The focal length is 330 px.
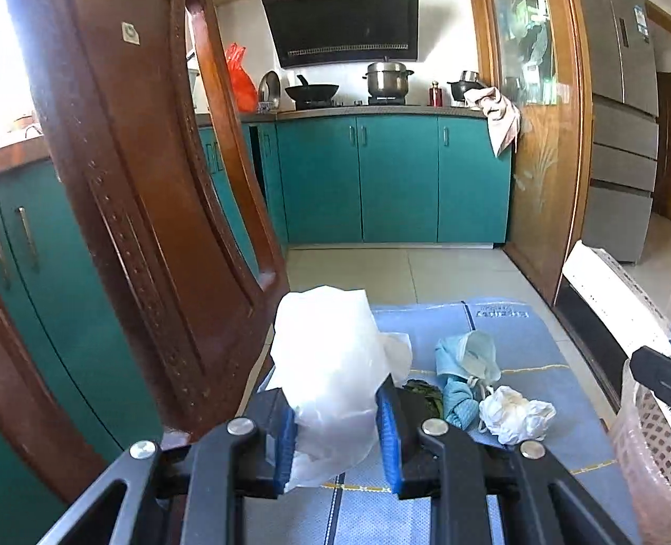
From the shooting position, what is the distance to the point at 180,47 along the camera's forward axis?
0.840 feet

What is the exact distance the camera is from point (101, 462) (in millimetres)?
126

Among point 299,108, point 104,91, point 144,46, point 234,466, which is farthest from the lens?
point 299,108

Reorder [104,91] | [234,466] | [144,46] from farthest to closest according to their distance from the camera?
1. [144,46]
2. [104,91]
3. [234,466]

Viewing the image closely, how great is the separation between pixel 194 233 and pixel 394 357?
0.752 ft

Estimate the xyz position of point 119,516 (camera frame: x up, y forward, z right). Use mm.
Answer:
(-47, 38, -42)

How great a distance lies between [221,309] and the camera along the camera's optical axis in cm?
29.9

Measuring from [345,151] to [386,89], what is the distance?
45.9 centimetres

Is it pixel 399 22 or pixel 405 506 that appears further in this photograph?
pixel 399 22

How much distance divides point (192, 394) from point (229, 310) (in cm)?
10.8

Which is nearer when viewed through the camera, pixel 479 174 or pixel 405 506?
pixel 405 506

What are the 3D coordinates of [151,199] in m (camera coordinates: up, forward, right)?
(0.058, 0.219, -0.143)

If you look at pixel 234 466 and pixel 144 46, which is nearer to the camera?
pixel 234 466

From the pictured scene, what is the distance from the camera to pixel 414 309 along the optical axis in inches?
19.91

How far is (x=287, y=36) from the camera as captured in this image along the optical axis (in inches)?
63.62

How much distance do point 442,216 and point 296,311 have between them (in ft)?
5.659

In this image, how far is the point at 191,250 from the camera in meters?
0.266

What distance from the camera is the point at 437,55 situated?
1718mm

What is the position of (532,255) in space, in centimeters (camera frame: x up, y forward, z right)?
(9.2, 138.5, 97.0)

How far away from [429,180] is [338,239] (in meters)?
0.605

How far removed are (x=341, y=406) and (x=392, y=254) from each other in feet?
5.531

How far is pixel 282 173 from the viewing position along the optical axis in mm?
1679

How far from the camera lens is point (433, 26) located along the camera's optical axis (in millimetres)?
1639
